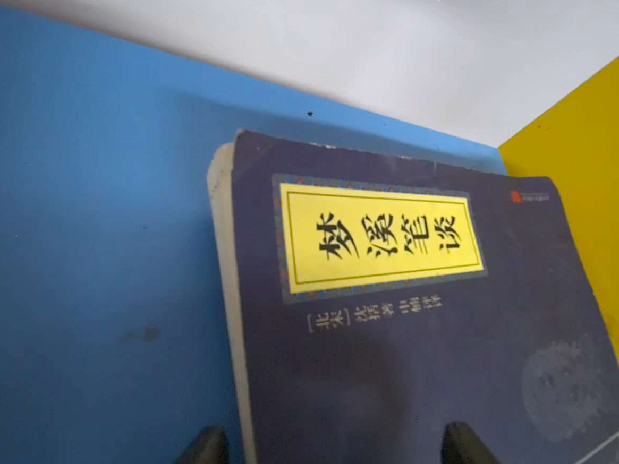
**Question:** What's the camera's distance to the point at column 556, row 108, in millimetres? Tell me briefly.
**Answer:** The estimated depth of the point at column 556, row 108 from the camera is 206 millimetres.

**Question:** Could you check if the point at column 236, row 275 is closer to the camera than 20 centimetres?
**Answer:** yes

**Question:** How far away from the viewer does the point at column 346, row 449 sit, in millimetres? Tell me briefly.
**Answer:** From the viewpoint of this photo, the point at column 346, row 449 is 96 millimetres away.

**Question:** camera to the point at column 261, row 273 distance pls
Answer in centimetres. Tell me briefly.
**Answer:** The z-distance from the camera to the point at column 261, row 273 is 10.0 centimetres.

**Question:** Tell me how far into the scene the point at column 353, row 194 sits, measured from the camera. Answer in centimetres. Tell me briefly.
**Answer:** Along the camera's viewing axis, the point at column 353, row 194 is 12.5 centimetres out.

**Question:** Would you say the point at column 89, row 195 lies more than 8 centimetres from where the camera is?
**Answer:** yes

